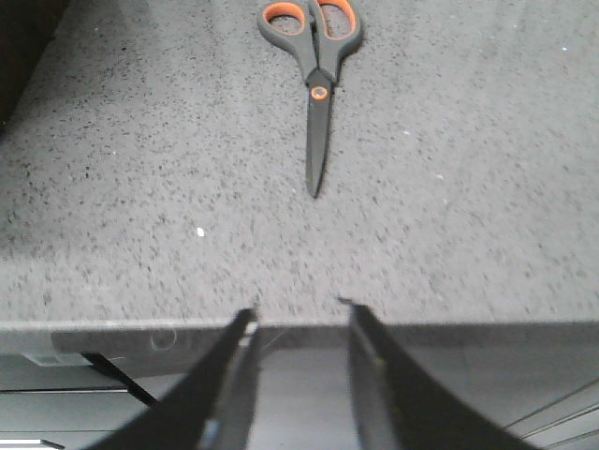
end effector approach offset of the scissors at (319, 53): 10 in
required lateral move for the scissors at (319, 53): Right
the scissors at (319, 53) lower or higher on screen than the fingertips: Higher
